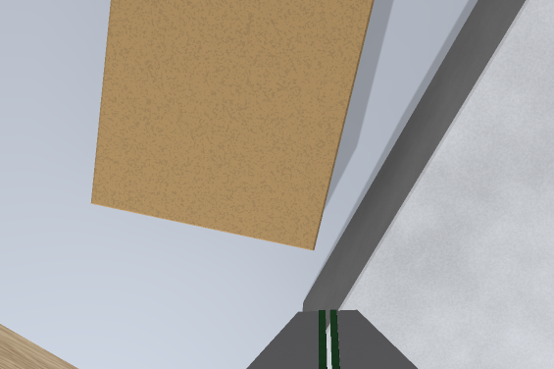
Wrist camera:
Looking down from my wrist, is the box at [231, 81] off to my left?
Yep
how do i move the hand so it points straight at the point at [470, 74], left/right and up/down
Right: 0.050 m / up: 0.042 m
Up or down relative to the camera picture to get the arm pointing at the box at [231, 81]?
Up
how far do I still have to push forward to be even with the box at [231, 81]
0.112 m
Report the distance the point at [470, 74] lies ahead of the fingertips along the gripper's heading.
0.086 m
